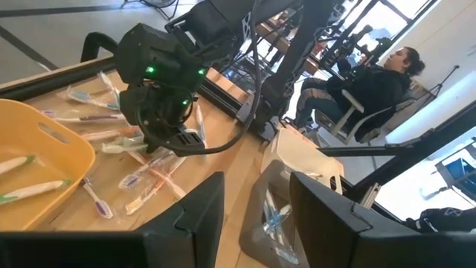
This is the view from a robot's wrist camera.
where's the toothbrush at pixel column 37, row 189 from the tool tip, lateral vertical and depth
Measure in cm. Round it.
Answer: 27 cm to the left / 11 cm down / 17 cm forward.
